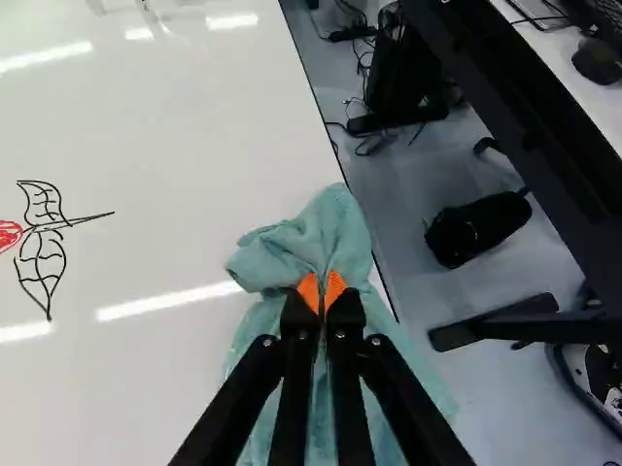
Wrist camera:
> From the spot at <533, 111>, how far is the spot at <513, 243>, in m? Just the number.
0.919
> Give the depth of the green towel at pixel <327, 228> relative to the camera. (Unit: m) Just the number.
0.179
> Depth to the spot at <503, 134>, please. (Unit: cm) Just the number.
49.3
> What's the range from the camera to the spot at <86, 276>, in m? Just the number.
0.215
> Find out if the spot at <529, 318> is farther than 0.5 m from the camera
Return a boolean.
true
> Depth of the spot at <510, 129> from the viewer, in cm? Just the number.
47.0
